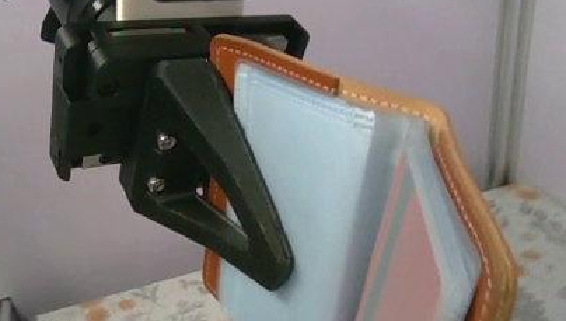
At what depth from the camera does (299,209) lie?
0.180 m

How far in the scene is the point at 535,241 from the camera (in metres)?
0.793

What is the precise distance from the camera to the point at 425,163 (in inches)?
5.73

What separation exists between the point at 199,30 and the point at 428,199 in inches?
4.66

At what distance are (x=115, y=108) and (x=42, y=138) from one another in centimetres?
52.2

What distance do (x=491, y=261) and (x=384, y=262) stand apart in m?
0.040

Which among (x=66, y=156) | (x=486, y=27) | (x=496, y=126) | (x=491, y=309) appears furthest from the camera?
(x=496, y=126)

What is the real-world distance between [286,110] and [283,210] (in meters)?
0.031

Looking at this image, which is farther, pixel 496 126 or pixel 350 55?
pixel 496 126

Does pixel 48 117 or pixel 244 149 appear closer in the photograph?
pixel 244 149

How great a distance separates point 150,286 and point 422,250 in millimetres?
683

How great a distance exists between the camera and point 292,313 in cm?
18.8

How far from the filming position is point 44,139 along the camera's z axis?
0.683m

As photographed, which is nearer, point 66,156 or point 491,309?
point 491,309

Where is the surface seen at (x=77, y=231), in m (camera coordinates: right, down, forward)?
(-0.266, 0.092, 0.747)

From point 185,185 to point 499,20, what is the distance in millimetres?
717

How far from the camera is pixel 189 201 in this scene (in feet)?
0.726

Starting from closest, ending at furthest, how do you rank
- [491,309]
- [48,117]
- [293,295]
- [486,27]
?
1. [491,309]
2. [293,295]
3. [48,117]
4. [486,27]

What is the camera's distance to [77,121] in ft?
0.680

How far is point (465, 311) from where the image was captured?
11.3 centimetres

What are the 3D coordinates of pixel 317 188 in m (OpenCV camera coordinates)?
(0.009, 0.008, 0.173)

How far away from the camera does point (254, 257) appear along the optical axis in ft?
0.624

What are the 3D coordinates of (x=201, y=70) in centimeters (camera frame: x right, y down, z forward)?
(-2.8, -3.0, 20.2)
